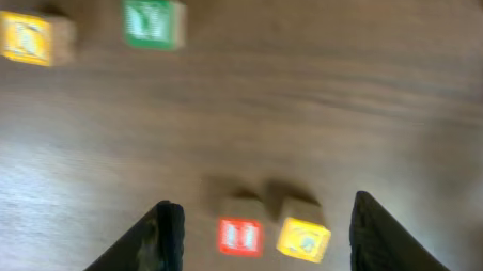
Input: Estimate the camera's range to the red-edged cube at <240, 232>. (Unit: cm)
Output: 25.5
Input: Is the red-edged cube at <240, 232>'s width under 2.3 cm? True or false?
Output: False
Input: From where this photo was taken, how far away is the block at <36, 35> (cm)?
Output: 22.8
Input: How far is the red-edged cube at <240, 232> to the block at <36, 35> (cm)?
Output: 19.6
